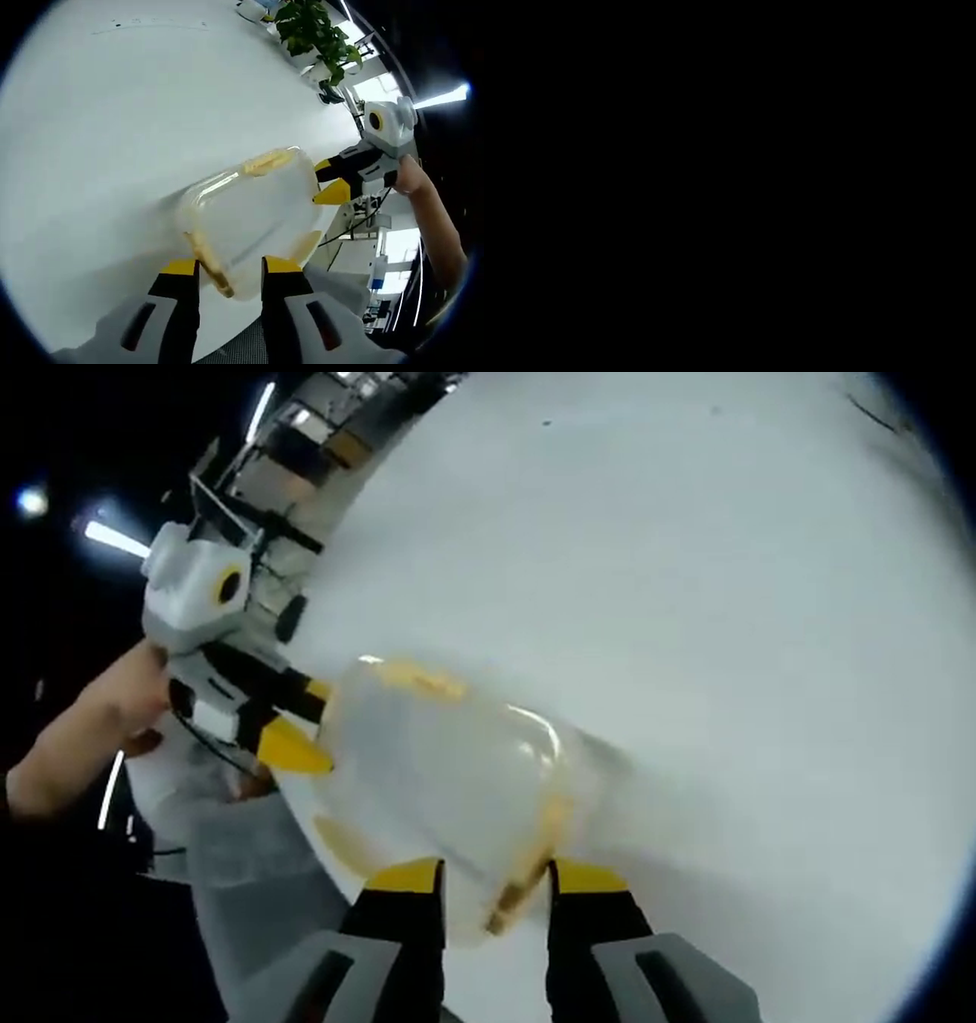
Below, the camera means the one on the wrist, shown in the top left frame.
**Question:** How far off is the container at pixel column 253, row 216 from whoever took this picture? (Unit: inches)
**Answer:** 8.5

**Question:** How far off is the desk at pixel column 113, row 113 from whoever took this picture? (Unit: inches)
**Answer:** 5.1

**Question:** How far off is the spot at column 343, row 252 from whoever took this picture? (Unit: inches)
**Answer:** 85.6

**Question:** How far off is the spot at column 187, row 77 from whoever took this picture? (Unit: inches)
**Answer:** 7.7

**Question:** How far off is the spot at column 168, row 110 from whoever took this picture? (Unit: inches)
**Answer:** 6.8

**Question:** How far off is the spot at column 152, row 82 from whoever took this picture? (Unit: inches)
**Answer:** 6.4

